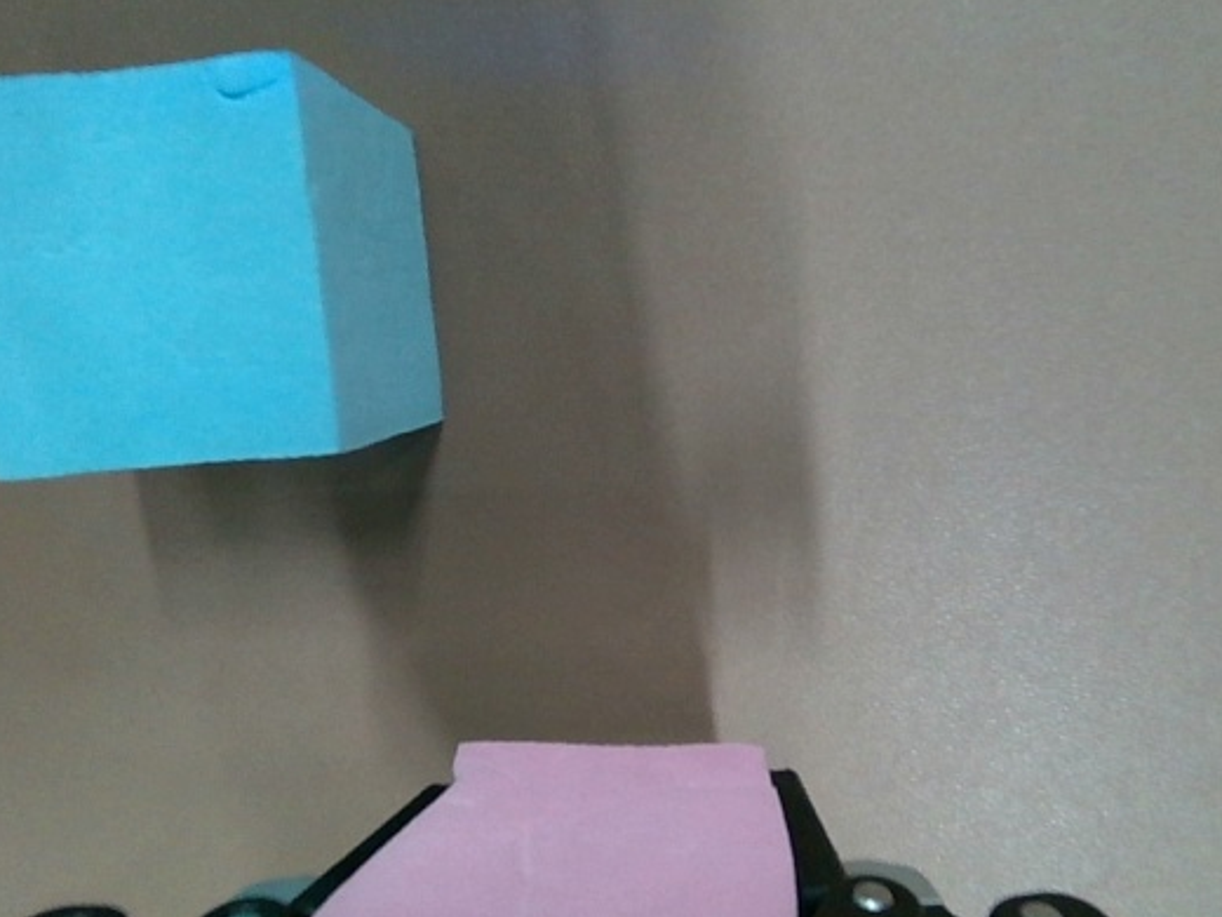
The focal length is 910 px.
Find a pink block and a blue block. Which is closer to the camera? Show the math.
Pink block: pixel (588, 887), depth ≈ 11.5 cm
Blue block: pixel (186, 269), depth ≈ 13.8 cm
Compare the depths: 11.5 < 13.8
Closer: pink block
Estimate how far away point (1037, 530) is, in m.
0.19
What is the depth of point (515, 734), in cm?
20.9
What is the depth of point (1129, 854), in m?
0.20
